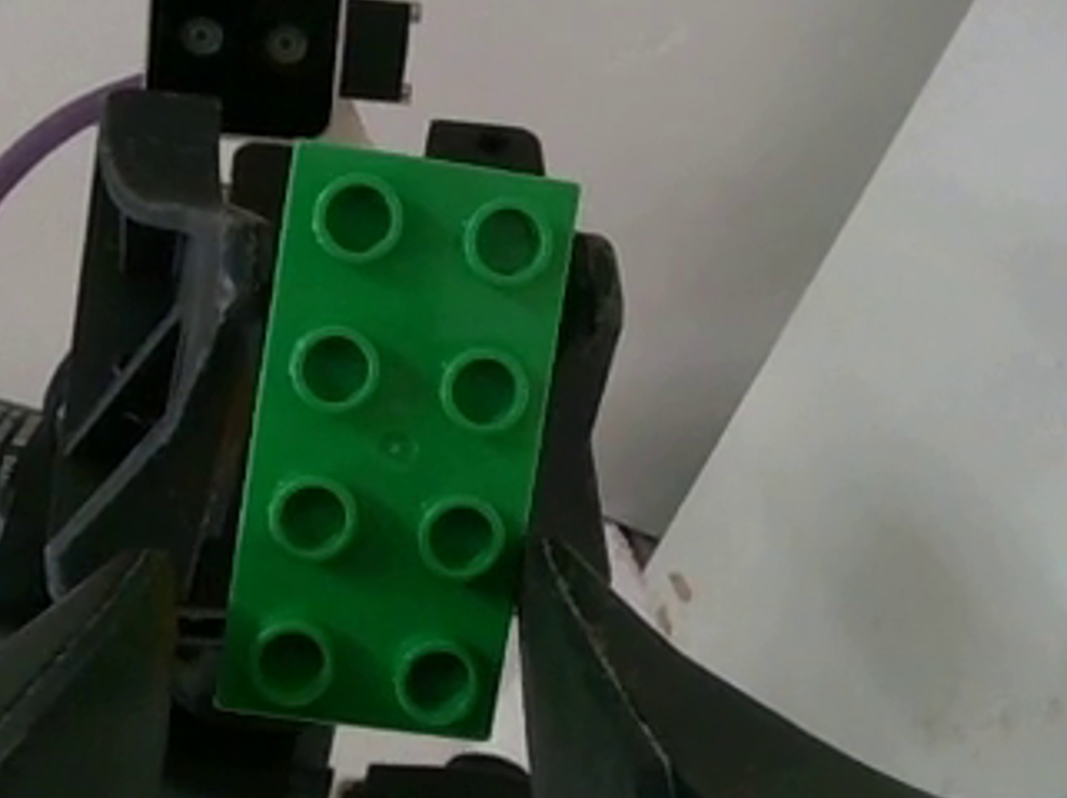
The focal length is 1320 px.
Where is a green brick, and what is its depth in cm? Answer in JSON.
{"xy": [403, 440], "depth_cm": 14.1}
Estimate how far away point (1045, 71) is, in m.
0.517
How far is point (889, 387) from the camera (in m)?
0.535
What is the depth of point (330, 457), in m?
0.141
